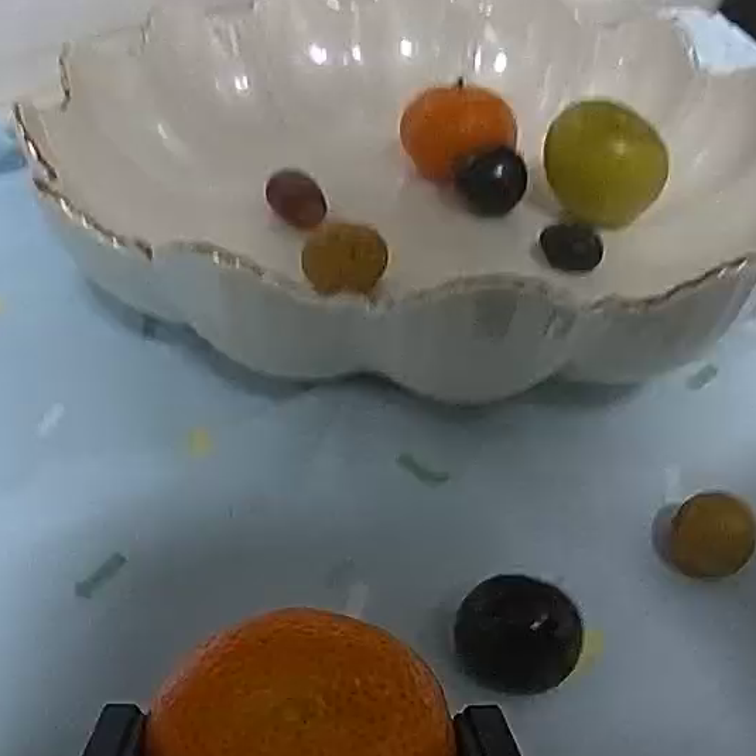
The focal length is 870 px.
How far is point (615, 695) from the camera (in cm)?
18.5
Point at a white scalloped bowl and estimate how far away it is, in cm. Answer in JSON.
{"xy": [171, 122], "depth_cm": 32.7}
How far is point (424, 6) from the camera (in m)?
0.36
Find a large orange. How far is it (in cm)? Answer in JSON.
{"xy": [297, 741], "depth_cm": 10.1}
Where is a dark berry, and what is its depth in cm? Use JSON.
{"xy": [517, 632], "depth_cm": 17.7}
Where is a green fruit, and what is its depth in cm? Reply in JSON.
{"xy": [604, 154], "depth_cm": 28.0}
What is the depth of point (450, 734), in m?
0.11
